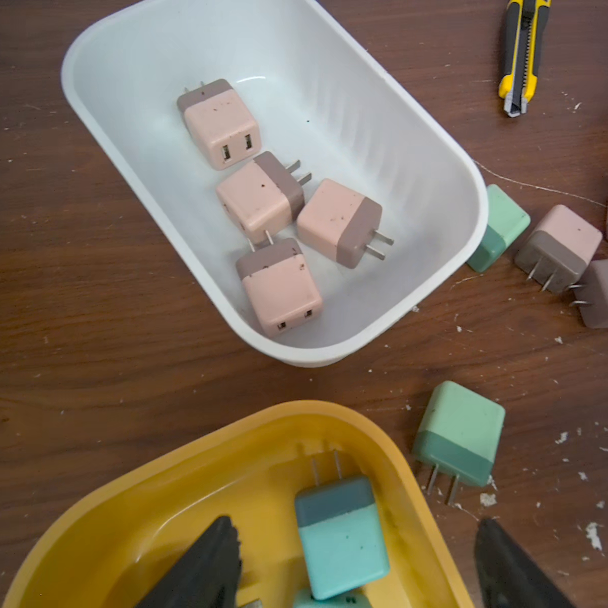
Question: pointing at the mint green plug at (507, 216): required horizontal and vertical move
Give it in mm.
Answer: Right 110 millimeters / up 47 millimeters.

Question: how far left right up down to get on the white tray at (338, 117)
Give it in mm.
Answer: Left 10 millimeters / up 107 millimeters.

Question: The mint green plug at (507, 216): still ahead of the fingertips after they advance 400 millimeters in the direction they face? (Y/N)
Answer: N.

Question: How far forward must the end effector still travel before its fingertips draw even with the white tray (mm)?
Answer: 242 millimeters.

